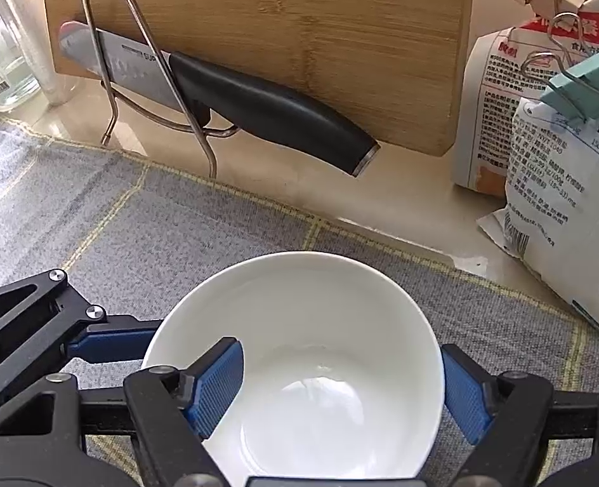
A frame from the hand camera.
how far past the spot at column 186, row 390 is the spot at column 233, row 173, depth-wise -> about 19.8 cm
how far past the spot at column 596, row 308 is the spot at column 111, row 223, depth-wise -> about 13.8 cm
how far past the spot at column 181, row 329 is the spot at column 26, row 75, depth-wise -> about 31.7 cm
